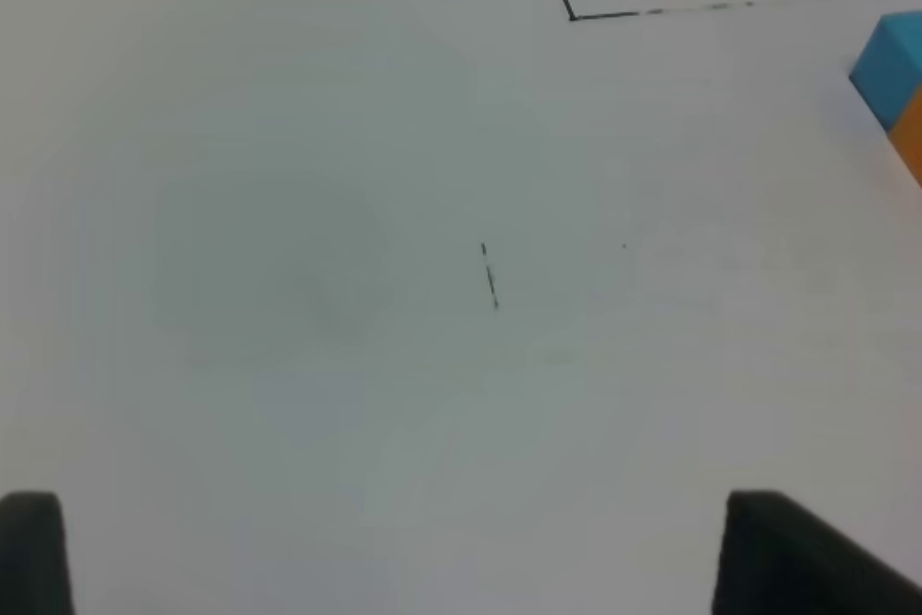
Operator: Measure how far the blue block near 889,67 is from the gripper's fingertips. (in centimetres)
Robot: 44.6 centimetres
